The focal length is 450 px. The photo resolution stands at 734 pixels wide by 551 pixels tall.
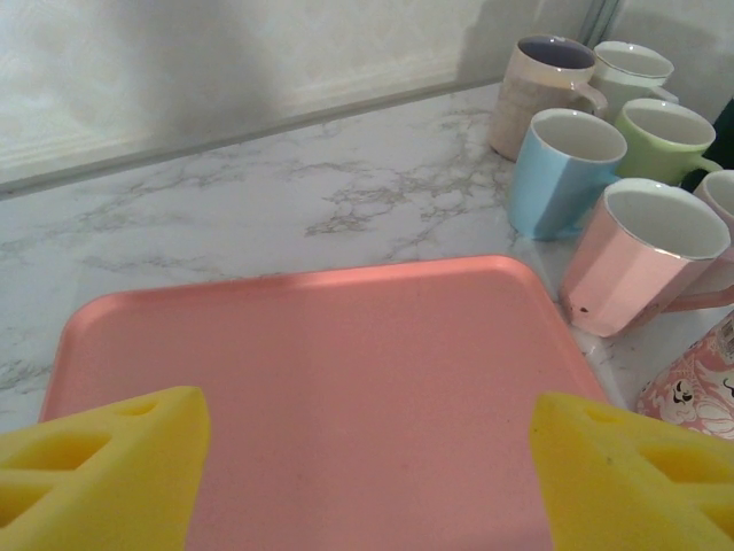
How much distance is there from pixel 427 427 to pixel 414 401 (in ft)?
0.067

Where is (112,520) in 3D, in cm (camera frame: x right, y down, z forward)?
(-3.6, 3.5, 6.3)

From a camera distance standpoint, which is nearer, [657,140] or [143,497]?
[143,497]

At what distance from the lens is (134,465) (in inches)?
2.67

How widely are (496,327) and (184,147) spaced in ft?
1.284

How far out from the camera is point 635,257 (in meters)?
0.295

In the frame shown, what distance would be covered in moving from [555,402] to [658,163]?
417 mm

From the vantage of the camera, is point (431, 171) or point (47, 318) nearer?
point (47, 318)

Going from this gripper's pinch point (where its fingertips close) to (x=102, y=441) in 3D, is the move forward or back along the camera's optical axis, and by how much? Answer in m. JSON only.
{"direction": "back", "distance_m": 0.025}

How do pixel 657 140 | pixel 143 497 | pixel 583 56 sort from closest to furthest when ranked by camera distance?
pixel 143 497, pixel 657 140, pixel 583 56

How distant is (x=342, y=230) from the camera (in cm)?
43.4

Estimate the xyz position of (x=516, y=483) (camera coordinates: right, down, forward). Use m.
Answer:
(0.098, 0.136, 0.288)

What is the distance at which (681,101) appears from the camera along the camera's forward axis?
2.219 ft

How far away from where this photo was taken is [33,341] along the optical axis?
331 mm

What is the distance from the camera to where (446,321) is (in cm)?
36.8

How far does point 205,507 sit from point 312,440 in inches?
2.91

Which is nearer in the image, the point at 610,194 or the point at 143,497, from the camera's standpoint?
the point at 143,497

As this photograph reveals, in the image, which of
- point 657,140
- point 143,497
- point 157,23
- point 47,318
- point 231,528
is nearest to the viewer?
point 143,497

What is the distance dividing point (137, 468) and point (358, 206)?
40.3cm

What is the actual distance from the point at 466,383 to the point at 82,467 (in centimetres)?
29.9

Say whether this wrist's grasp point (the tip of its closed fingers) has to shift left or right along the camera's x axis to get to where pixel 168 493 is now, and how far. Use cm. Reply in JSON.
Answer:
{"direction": "left", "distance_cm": 3.6}

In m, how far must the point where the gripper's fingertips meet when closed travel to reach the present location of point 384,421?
0.226

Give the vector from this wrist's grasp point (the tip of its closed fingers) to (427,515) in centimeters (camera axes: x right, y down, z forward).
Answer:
(3.7, 11.8, 17.6)

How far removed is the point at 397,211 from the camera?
1.501ft

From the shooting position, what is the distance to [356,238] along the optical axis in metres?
0.428

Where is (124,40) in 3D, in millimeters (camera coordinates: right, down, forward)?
(-228, -220, 420)

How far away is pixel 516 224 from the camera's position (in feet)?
1.473
